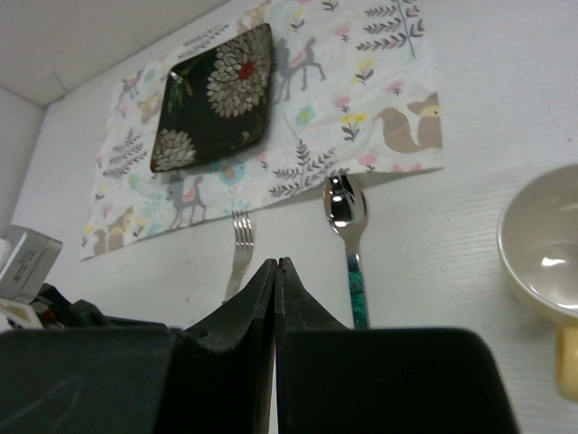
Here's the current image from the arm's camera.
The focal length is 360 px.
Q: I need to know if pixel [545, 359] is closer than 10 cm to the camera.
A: No.
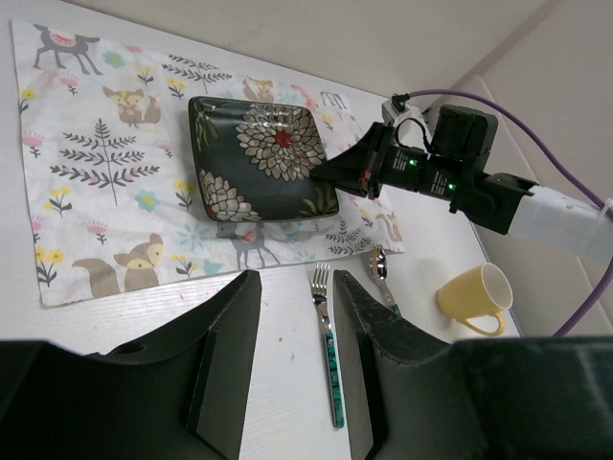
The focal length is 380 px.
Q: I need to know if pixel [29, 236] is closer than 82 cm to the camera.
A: Yes.
